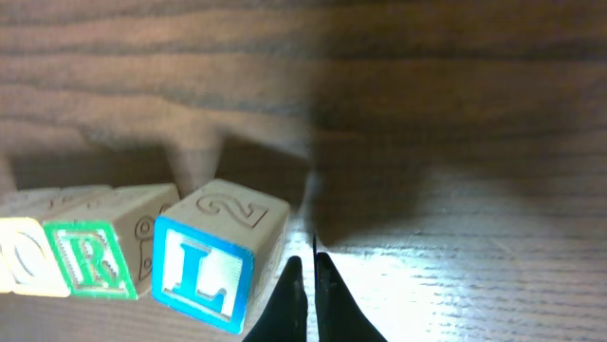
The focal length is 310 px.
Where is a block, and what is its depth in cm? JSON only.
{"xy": [220, 229], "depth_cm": 8.2}
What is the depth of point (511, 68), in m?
0.076
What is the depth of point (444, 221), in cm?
9.2
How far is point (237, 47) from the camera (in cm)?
9.3
